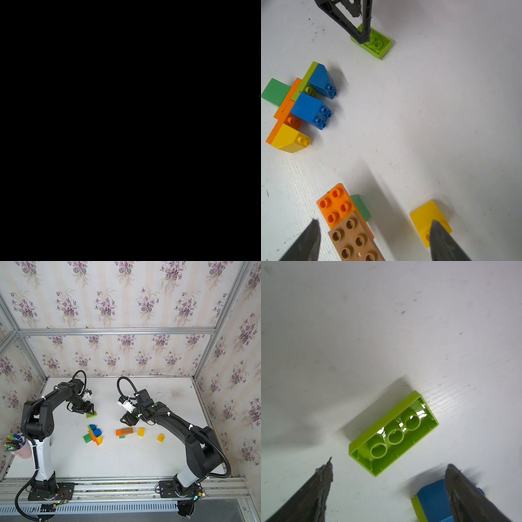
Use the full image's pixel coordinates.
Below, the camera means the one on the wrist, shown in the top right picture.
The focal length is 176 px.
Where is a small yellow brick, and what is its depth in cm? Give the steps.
Pixel: (425, 215)
Opposite edges: (417, 231), (443, 215)
Apparent span = √((443 - 417)² + (231 - 215)²) = 31 px
Actual span ≈ 3.2 cm
Distance from the camera = focal length × actual span / apparent span = 176 × 3.2 / 31 = 18.2 cm
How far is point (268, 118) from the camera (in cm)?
28.6
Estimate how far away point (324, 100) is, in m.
0.28
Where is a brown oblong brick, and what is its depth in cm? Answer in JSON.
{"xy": [359, 251], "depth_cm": 16.2}
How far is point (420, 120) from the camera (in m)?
0.25
